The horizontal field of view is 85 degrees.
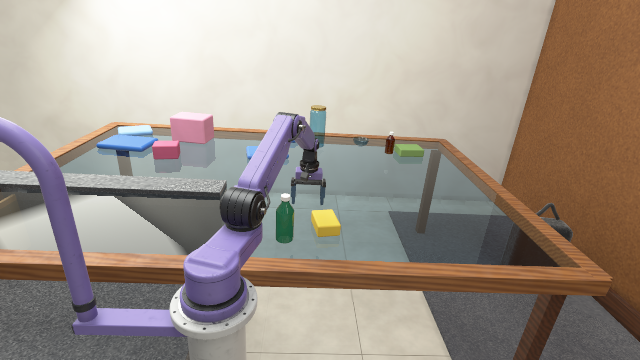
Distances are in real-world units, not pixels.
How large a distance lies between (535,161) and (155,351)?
301.4cm

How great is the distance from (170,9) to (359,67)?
1546 mm

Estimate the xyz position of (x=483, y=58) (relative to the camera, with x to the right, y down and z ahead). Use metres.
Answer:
(1.364, -1.014, 2.930)

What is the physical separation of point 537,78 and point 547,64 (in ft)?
0.46

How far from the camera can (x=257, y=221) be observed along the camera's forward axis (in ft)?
2.44

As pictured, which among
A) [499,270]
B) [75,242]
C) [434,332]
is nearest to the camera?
[75,242]

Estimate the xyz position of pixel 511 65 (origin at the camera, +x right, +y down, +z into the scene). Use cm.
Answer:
(161.4, -96.5, 296.0)

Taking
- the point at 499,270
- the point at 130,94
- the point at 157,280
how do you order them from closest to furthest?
the point at 157,280 → the point at 499,270 → the point at 130,94

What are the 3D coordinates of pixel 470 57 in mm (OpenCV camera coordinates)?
(1253, -1020, 2924)

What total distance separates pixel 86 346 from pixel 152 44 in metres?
2.37

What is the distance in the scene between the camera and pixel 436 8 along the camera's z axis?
2.77m

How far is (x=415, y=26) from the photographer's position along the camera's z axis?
9.235ft

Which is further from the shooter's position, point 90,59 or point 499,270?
point 90,59

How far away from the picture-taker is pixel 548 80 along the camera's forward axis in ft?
9.23

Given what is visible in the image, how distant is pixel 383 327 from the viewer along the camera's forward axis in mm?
1924

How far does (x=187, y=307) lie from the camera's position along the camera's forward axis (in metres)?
0.64

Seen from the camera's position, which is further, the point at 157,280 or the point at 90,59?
the point at 90,59

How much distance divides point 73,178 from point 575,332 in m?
2.72

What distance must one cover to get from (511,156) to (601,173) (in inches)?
39.54

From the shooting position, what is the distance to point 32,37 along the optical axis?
2.76 metres

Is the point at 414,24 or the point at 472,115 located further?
the point at 472,115

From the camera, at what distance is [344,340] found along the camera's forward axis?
182.8 cm

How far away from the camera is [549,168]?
108.54 inches
